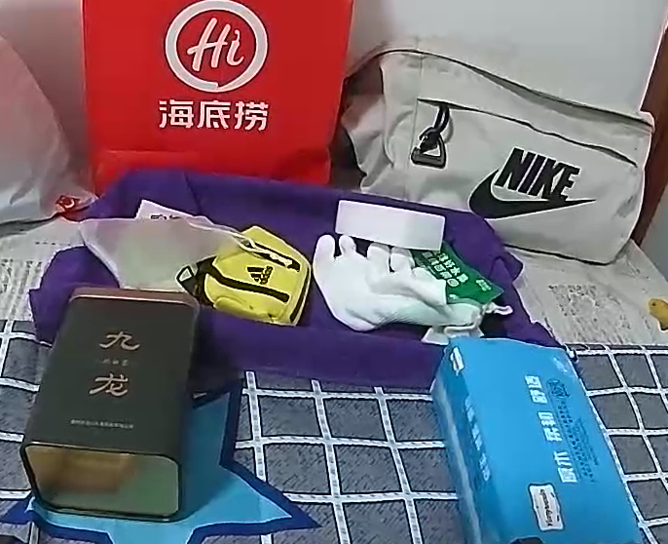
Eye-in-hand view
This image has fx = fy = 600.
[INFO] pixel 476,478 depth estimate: 12.0 inches.
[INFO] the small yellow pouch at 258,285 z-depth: 16.7 inches.
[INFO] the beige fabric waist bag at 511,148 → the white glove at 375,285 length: 9.0 inches.
